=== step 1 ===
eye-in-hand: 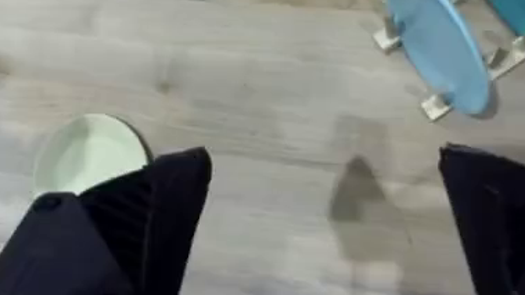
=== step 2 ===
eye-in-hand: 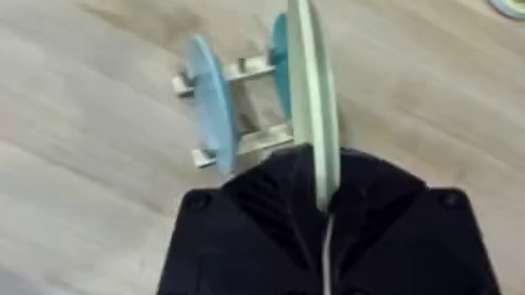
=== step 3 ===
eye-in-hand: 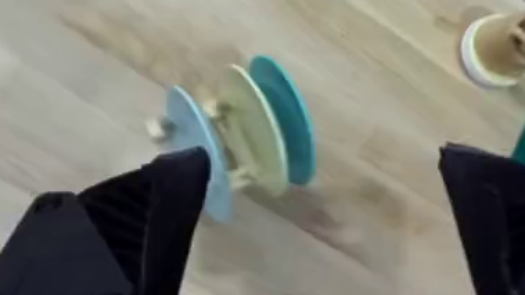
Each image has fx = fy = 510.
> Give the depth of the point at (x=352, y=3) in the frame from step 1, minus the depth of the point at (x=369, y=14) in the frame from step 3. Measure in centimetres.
-9.9 cm.
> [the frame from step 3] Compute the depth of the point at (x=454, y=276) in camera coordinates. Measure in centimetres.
51.8 cm.
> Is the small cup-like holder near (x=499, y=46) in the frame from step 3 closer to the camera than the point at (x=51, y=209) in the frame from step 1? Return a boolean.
False
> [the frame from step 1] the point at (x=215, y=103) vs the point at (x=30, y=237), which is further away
The point at (x=215, y=103).
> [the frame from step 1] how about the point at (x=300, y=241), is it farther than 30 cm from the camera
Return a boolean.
True
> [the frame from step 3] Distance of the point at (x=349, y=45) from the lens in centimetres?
51.4 cm.
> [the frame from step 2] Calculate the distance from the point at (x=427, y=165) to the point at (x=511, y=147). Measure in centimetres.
9.2 cm.
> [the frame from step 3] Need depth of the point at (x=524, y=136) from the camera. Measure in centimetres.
54.0 cm.
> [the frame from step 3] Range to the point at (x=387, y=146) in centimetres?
51.5 cm.
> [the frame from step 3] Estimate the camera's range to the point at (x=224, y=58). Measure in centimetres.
49.2 cm.
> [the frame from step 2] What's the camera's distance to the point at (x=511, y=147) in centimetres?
48.8 cm.
